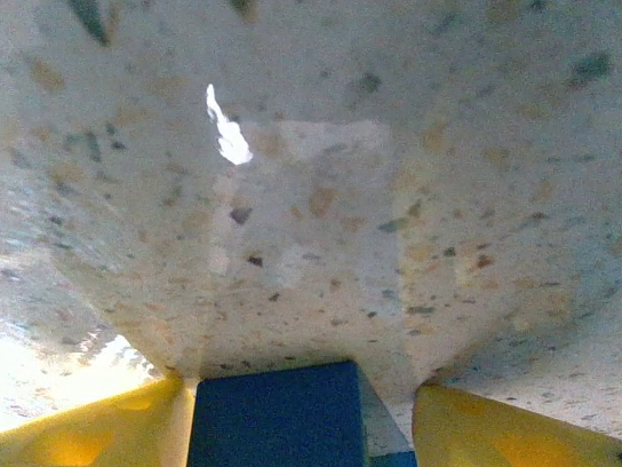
[INFO] sensor-to-pixel (383, 389) distance: 8.9 cm
[INFO] est. distance pixel (255, 331) to pixel (383, 389): 3.4 cm
[INFO] foreground pick, pixel (278, 353) vs pixel (598, 195): pixel (598, 195)
[INFO] camera distance difference pixel (451, 406) vs pixel (332, 25): 4.4 cm
[INFO] distance camera to pixel (255, 331): 6.9 cm
[INFO] measured distance pixel (332, 25) to pixel (451, 406): 6.7 cm
[INFO] viewer distance to pixel (436, 376): 8.4 cm
